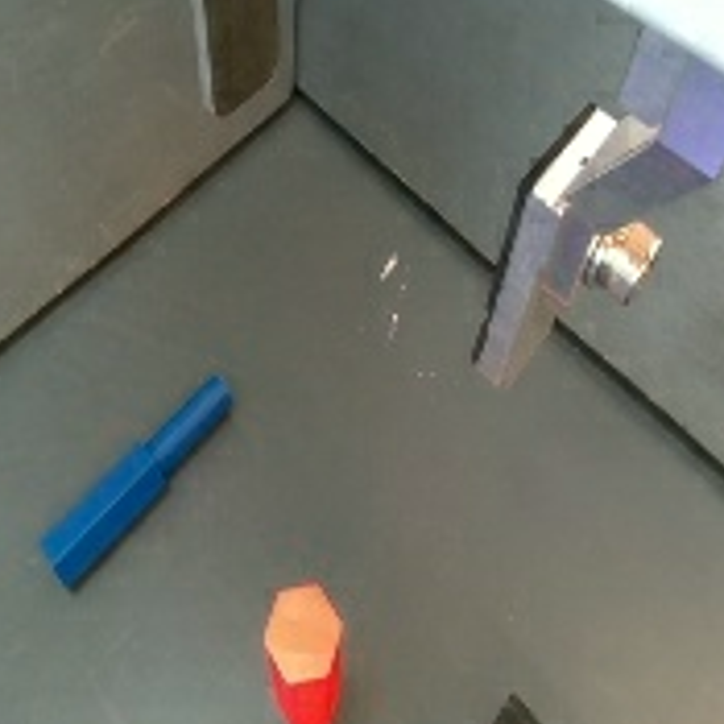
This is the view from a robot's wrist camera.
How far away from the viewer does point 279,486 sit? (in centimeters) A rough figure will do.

Estimated at 31 cm.

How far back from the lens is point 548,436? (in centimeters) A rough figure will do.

I'd say 33 cm.

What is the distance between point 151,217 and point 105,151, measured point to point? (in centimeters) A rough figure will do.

Straight line: 4 cm.

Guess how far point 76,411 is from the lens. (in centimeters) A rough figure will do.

It's about 33 cm away.

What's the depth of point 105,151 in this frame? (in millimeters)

That's 356 mm.

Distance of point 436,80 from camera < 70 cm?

Yes

